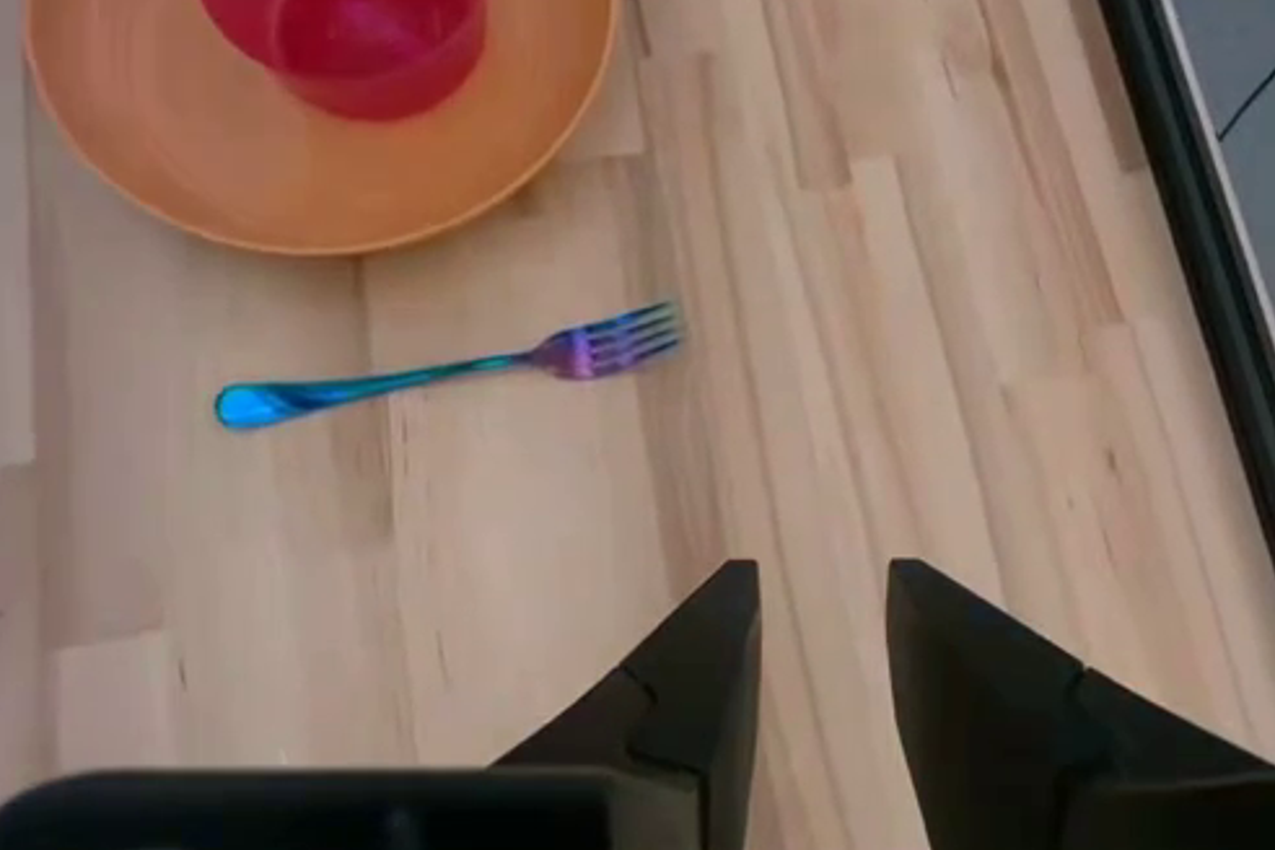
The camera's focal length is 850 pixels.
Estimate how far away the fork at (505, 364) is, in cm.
36.1
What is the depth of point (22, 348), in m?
0.35
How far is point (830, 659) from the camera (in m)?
0.36
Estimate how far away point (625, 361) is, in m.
0.38
